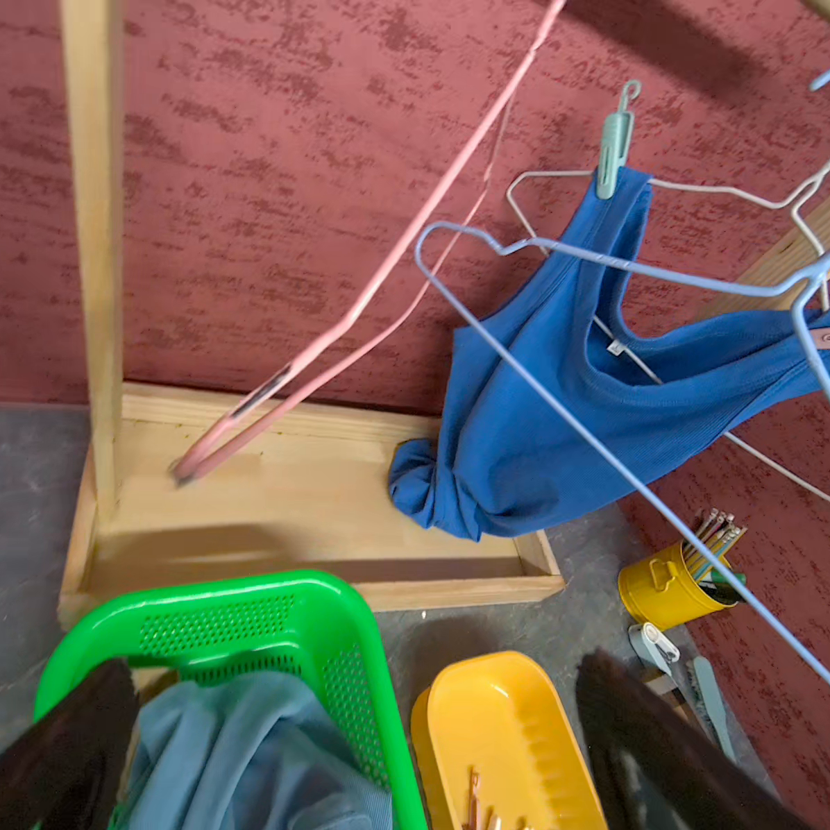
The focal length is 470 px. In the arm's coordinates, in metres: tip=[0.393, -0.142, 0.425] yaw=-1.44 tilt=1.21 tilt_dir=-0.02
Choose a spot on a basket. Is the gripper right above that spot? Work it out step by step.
Basket: pixel (294, 622)
Where the gripper would land: (182, 798)
Offset right in the image ≈ 0.080 m
Offset up in the image ≈ 0.134 m
Image right, in the arm's axes = (cos(yaw), sin(yaw)) = (cos(-1.44), sin(-1.44)) = (0.130, -0.991)
Image up, in the arm's axes = (-sin(yaw), cos(yaw)) = (0.991, 0.130)
Move = offset right × image right + offset up × image up = 0.080 × (0.130, -0.991) + 0.134 × (0.991, 0.130) = (0.143, -0.062) m
New position = tip + move = (0.393, -0.142) + (0.143, -0.062) = (0.536, -0.204) m
Length of the move = √(0.143² + (-0.062)²) = 0.156 m
Lined up (within 0.02 m)? 0.156 ≥ 0.02, so no
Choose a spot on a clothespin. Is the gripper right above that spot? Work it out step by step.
Clothespin: pixel (618, 128)
Where the gripper would land: (182, 798)
Offset right in the image ≈ 0.206 m
Offset up in the image ≈ 0.375 m
Image right, in the arm's axes = (cos(yaw), sin(yaw)) = (cos(-1.44), sin(-1.44)) = (0.130, -0.991)
Image up, in the arm's axes = (-sin(yaw), cos(yaw)) = (0.991, 0.130)
Move = offset right × image right + offset up × image up = 0.206 × (0.130, -0.991) + 0.375 × (0.991, 0.130) = (0.398, -0.155) m
New position = tip + move = (0.393, -0.142) + (0.398, -0.155) = (0.791, -0.297) m
Length of the move = √(0.398² + (-0.155)²) = 0.427 m
Lined up (within 0.02 m)? 0.427 ≥ 0.02, so no
